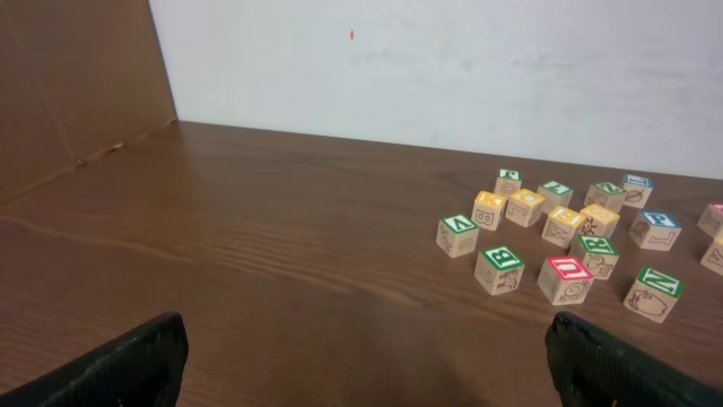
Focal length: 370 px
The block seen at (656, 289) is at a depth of 29.7 centimetres.
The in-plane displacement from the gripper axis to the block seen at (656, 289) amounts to 24.0 centimetres right and 12.2 centimetres down.
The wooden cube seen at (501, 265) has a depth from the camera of 32.0 centimetres.
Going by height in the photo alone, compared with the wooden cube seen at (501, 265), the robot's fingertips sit lower.
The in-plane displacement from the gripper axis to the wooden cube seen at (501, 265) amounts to 12.0 centimetres right and 11.7 centimetres down.
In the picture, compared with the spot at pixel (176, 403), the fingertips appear higher.
